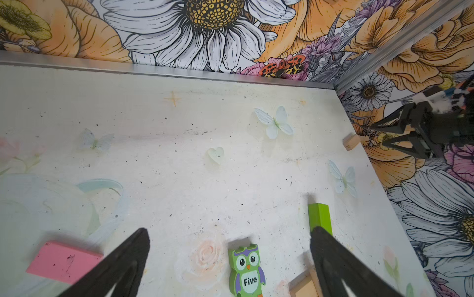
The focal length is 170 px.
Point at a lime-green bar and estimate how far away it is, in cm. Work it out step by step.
Pixel: (319, 217)
Opposite edges: (309, 220), (330, 218)
Apparent span = sqrt((330 - 309)^2 + (220 - 218)^2) = 21 px
Real span ≈ 4.1 cm
Depth = focal length * real span / apparent span = 170 * 4.1 / 21 = 33.2 cm
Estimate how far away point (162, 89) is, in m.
0.34
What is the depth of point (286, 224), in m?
0.33
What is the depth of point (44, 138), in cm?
23.4
